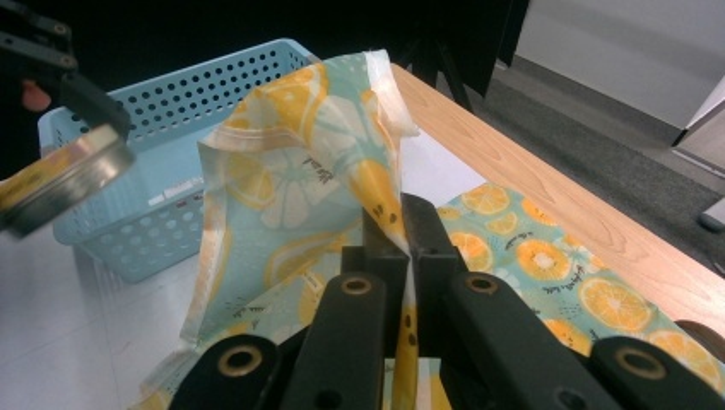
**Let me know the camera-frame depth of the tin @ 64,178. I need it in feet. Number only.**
0.6

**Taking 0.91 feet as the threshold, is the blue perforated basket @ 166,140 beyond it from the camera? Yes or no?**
yes

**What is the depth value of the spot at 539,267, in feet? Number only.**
1.1

